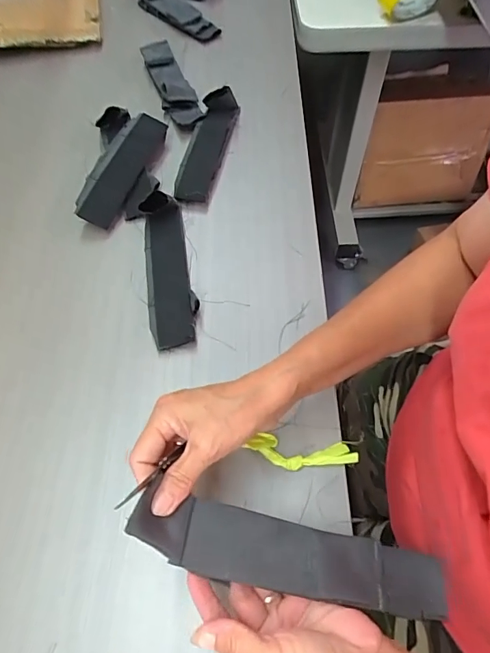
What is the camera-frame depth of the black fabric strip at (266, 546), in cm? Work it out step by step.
Edges: (132, 510), (447, 607)
Actual size parallel to the image plane ≈ 22.8 cm
Size in the image = √((447 − 132)² + (607 − 510)²) = 330 px
Focal length ≈ 420 px
Distance from the camera = focal length × actual size ÷ size in the image = 420 × 22.8 ÷ 330 = 29.0 cm
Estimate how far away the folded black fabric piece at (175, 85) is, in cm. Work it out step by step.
Edges: (155, 41), (191, 130)
Actual size parallel to the image plane ≈ 14.2 cm
Size in the image = √((191 − 155)² + (130 − 41)²) = 96 px
Distance from the camera = focal length × actual size ÷ size in the image = 420 × 14.2 ÷ 96 = 62.1 cm
